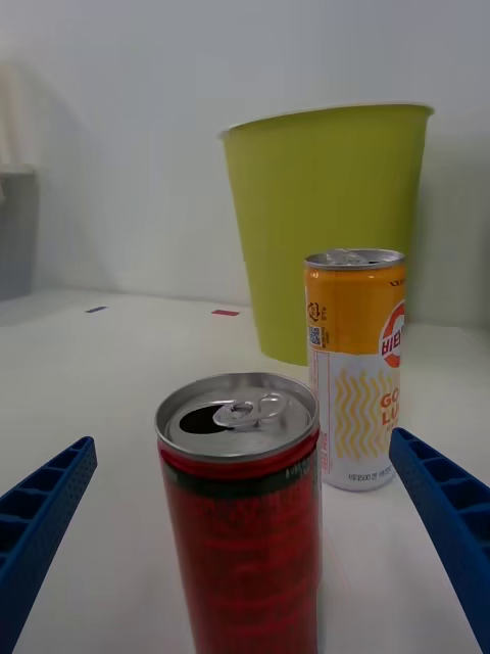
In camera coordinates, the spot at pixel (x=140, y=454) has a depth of 28 centimetres.
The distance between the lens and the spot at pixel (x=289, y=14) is 46 centimetres.
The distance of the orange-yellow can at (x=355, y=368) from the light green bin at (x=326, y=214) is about 18 centimetres.
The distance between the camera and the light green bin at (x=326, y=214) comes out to 34 centimetres.
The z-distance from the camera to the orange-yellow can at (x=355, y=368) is 20 centimetres.
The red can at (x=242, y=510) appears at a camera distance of 11 centimetres.
